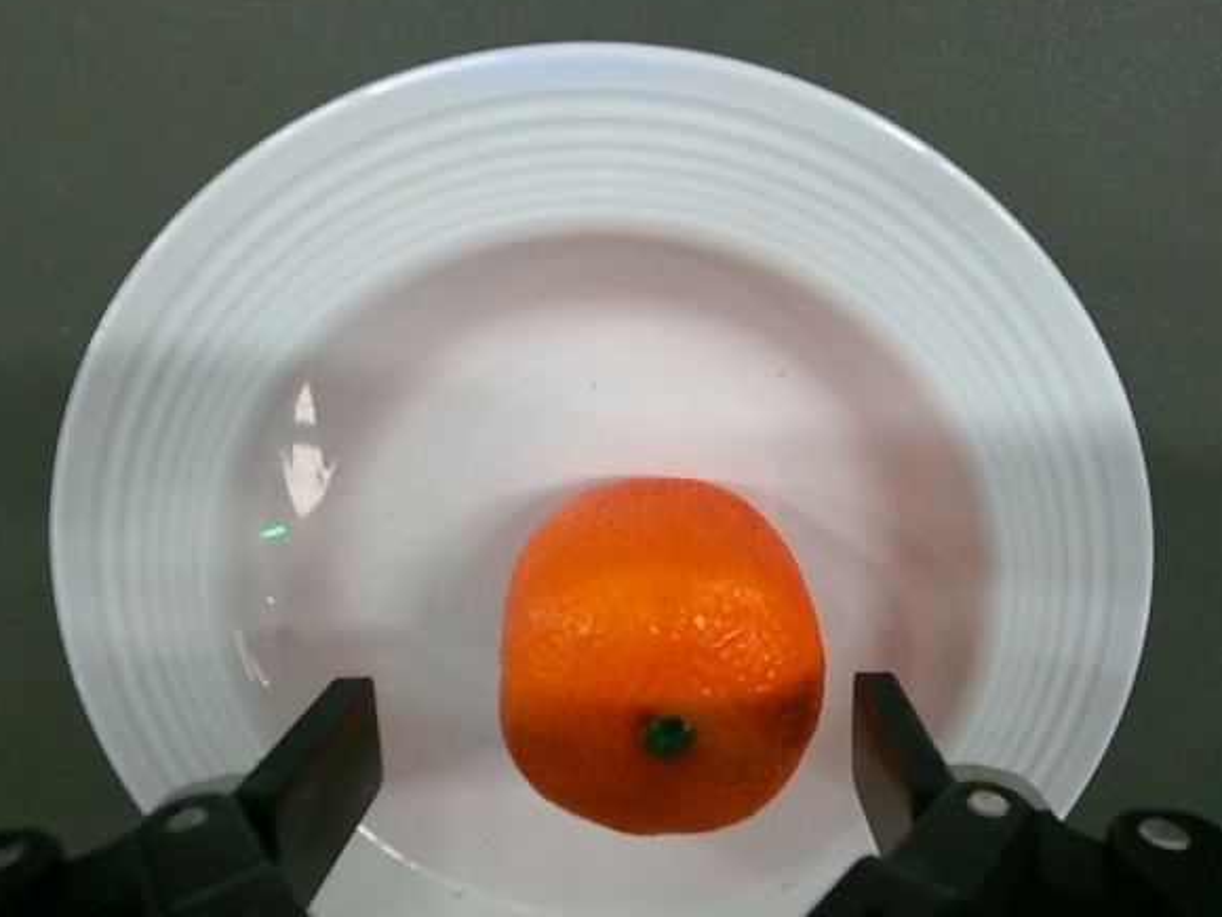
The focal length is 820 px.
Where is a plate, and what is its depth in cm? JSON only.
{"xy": [601, 140], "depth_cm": 14.3}
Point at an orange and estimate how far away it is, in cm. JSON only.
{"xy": [662, 681], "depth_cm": 13.4}
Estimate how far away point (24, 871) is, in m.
0.094
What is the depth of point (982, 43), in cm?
16.6
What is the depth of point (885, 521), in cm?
17.8
